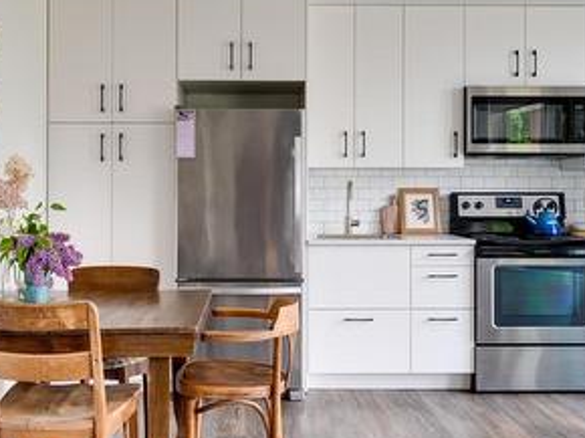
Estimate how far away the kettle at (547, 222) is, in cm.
478.1
